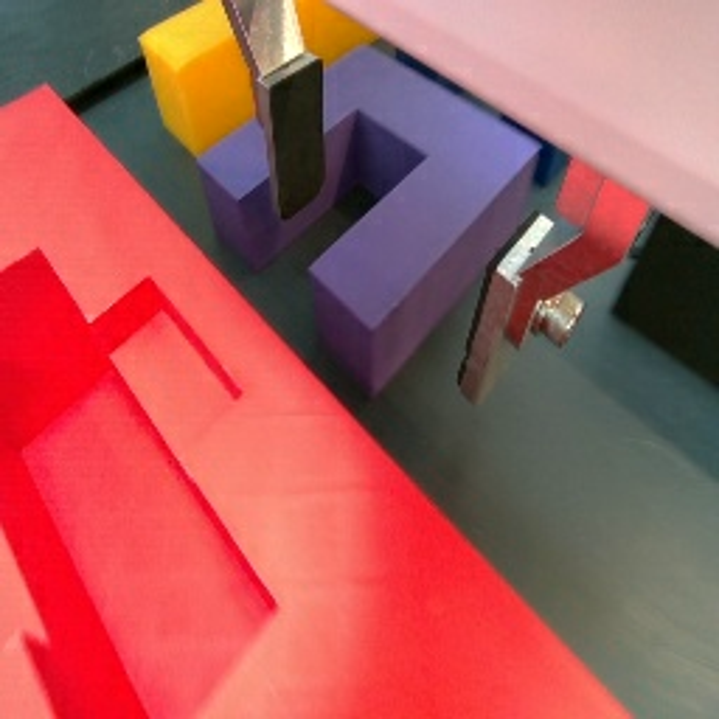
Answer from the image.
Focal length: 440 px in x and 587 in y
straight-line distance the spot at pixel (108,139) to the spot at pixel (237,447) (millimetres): 214
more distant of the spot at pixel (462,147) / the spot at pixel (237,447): spot at pixel (462,147)
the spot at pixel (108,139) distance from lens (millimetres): 241
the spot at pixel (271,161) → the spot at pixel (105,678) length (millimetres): 133
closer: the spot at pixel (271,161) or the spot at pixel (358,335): spot at pixel (358,335)
